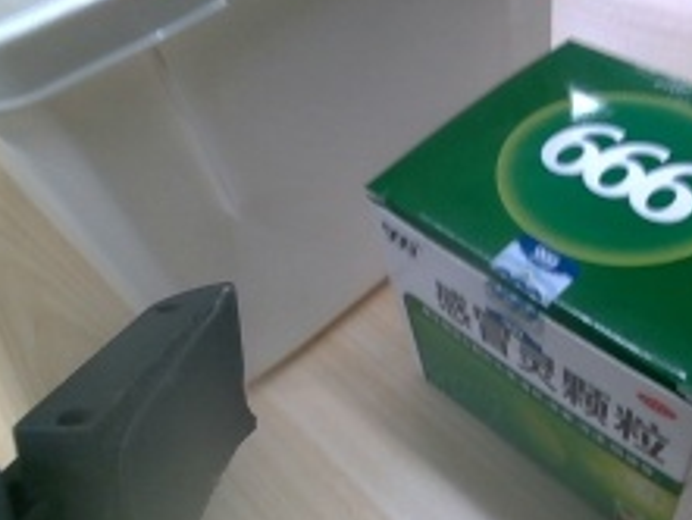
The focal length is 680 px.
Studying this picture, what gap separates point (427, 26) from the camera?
0.181 meters

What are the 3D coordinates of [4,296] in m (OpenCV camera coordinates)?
(-0.126, 0.014, 0.275)

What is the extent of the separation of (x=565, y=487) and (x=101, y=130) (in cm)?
13.9

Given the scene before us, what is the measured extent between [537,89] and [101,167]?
0.328ft

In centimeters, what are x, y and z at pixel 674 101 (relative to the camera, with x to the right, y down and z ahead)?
(7.6, -3.7, 14.9)

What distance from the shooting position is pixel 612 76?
0.161 metres

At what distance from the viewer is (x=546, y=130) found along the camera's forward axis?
15.2cm

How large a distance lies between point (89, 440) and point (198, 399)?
2.0 centimetres

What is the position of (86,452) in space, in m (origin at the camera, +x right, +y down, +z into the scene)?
(-0.024, 0.018, 0.066)

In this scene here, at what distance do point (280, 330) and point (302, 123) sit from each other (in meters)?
0.067

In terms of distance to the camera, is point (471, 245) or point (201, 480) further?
point (471, 245)

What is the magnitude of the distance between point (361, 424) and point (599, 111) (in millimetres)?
110

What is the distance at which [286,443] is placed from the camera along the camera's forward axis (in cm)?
20.2

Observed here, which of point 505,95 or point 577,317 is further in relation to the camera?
point 505,95

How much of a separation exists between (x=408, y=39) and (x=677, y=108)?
0.071 metres

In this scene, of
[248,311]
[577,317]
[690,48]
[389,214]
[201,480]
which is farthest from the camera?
[690,48]

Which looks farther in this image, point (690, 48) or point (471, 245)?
point (690, 48)

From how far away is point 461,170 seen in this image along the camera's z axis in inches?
5.90

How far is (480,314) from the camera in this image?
0.143m

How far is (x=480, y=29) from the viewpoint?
19.5 cm

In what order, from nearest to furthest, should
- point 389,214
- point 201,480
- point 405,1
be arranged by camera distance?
point 201,480 < point 389,214 < point 405,1

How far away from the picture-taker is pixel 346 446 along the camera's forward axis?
0.197 meters

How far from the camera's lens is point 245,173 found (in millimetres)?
169
